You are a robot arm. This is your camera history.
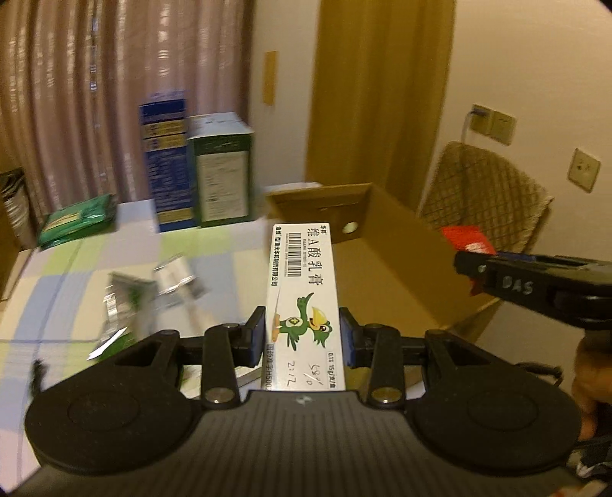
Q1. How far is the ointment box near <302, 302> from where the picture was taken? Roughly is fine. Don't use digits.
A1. One hundred forty-one millimetres.

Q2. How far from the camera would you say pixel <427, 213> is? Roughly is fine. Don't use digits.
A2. Nine hundred thirty-six millimetres.

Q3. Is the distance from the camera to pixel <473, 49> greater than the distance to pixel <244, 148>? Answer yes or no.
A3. Yes.

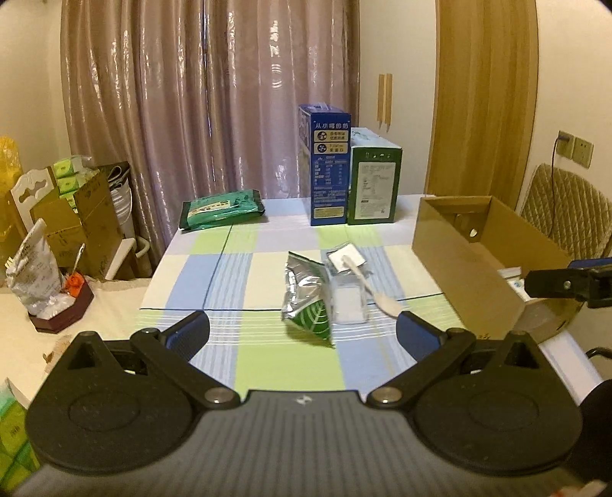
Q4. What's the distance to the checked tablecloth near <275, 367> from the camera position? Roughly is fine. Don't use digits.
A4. Three hundred seventy-three millimetres.

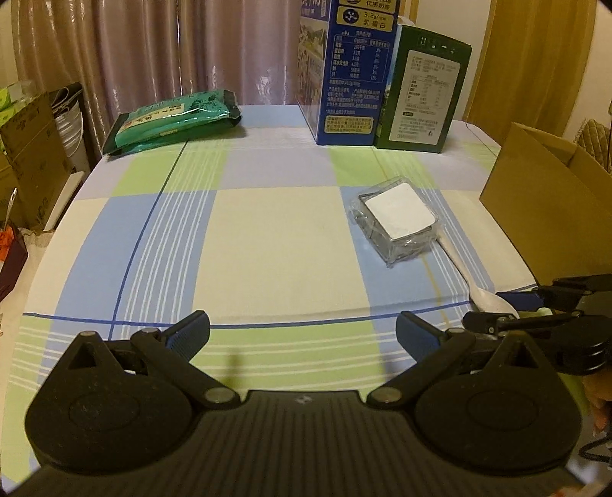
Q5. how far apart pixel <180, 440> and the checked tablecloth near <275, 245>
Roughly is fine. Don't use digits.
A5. Two hundred twenty-eight millimetres.

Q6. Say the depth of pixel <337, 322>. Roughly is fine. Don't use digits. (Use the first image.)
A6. One hundred thirty-three millimetres.

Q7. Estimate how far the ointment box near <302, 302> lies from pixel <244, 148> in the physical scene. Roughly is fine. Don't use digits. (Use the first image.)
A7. Four hundred sixty-two millimetres.

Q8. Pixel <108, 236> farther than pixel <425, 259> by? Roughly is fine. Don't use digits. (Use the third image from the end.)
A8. One hundred thirteen millimetres.

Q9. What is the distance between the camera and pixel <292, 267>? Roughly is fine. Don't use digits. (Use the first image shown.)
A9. One hundred fifty-seven millimetres.

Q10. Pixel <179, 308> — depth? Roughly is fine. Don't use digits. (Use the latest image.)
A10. Two hundred thirteen millimetres.

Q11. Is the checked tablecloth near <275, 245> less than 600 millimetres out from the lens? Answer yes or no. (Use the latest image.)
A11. Yes.

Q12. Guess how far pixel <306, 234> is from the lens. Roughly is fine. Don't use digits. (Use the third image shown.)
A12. Two hundred eighty millimetres.

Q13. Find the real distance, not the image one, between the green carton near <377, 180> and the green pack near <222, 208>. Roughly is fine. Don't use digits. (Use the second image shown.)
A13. Three hundred eighty-six millimetres.

